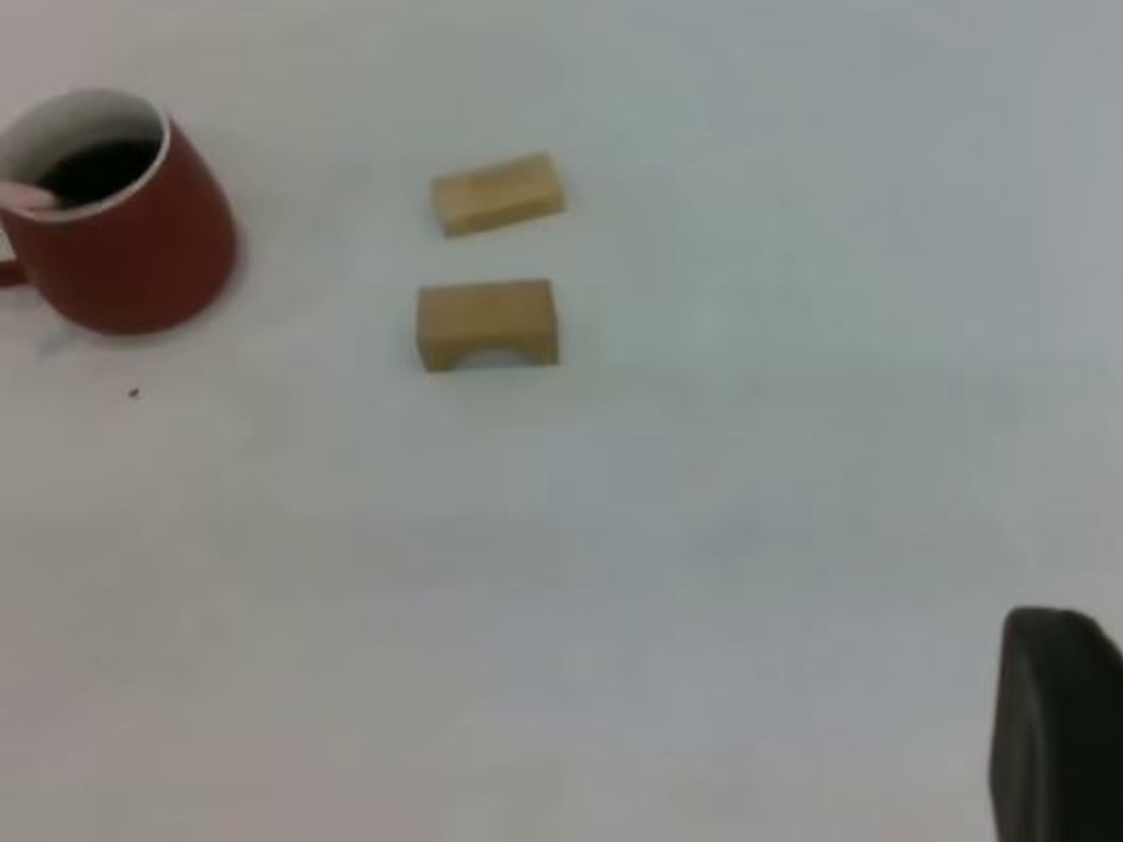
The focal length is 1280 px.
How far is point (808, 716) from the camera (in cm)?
49.7
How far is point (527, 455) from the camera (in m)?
0.564
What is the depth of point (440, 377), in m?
0.588
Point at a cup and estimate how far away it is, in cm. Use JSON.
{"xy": [127, 240], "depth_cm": 54.9}
